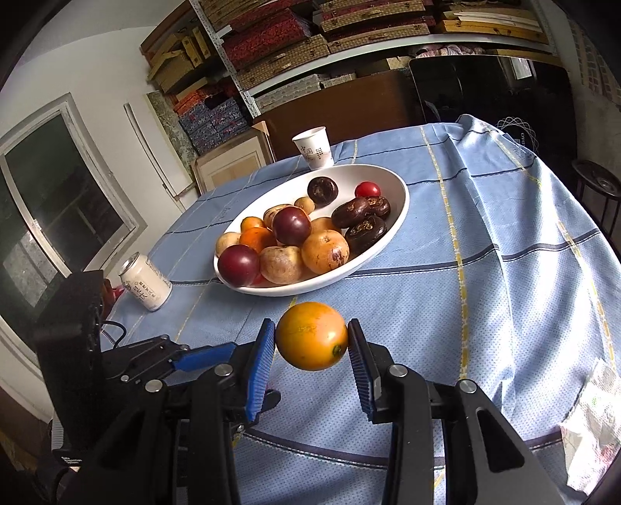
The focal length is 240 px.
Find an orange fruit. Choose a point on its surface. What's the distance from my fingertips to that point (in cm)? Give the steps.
Where the fingertips would meet: pixel (314, 330), depth ≈ 12.9 cm
Orange fruit: pixel (311, 336), depth ≈ 10.9 cm
Ahead = object depth - fingertip depth = 10.9 - 12.9 = -2.0 cm
Right of the fingertips ≈ -0.1 cm
Down from the fingertips ≈ -0.3 cm
Distance = √(ahead² + right² + down²) = √((-2.0)² + (-0.1)² + (-0.3)²) = 2.0 cm
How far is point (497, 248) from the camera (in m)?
0.160
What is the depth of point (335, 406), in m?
0.145
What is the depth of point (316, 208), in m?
0.341
